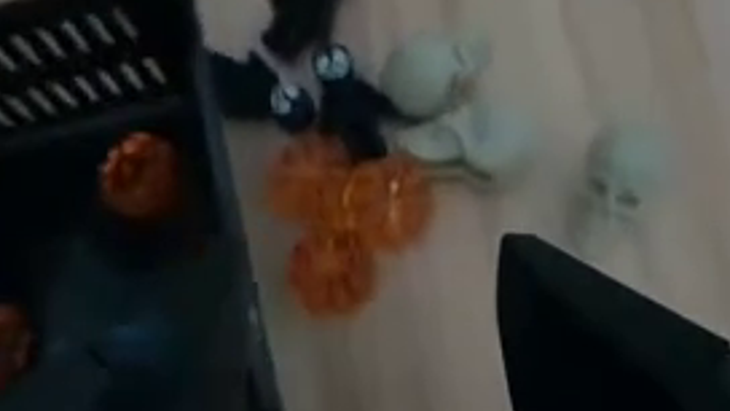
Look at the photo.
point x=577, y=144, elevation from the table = 0.0 cm.
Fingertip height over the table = 12.7 cm.
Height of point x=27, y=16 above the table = 4.9 cm.
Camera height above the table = 23.7 cm.
